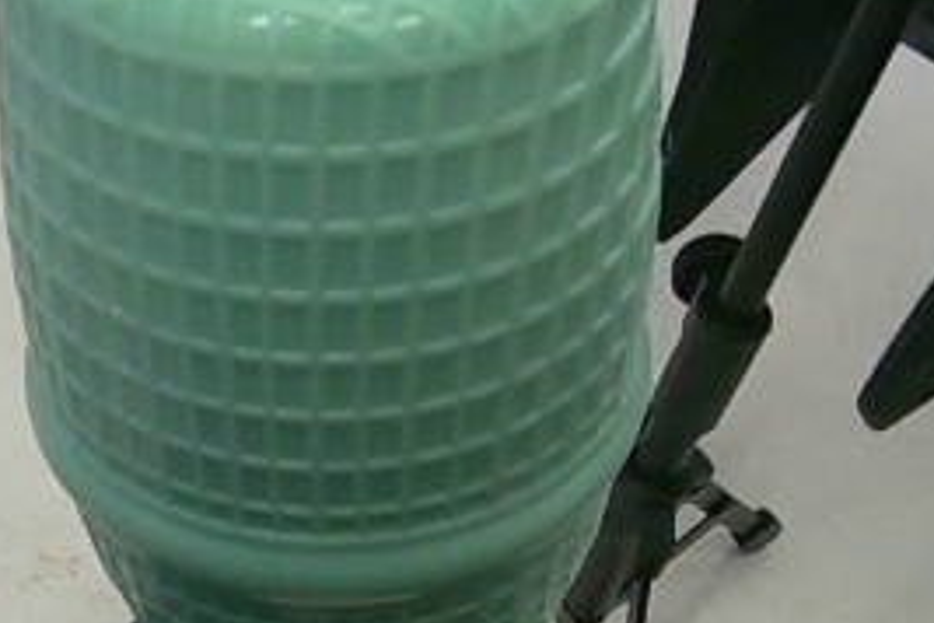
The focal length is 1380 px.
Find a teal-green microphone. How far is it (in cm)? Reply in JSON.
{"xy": [327, 50], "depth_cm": 6.7}
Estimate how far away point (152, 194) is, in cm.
7.4
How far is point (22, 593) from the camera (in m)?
0.449
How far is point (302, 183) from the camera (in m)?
0.071
